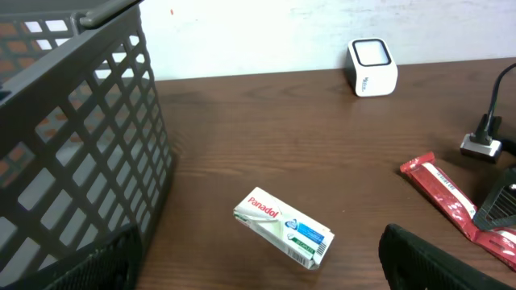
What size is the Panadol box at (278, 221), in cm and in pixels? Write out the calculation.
Actual size ≈ 12.6 cm
Edge pixels: (245, 198), (325, 253)
Size in pixels = √((325 − 245)² + (253 − 198)²) = 97 px
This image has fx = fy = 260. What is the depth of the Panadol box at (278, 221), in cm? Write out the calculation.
Distance = focal length × actual size / size in pixels = 260 × 12.6 / 97 = 33.8 cm
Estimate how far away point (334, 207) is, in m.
0.380
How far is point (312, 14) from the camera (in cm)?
59.4
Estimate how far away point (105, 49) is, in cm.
21.2
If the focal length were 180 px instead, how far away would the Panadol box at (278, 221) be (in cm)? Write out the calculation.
Distance = focal length × actual size / size in pixels = 180 × 12.6 / 97 = 23.4 cm
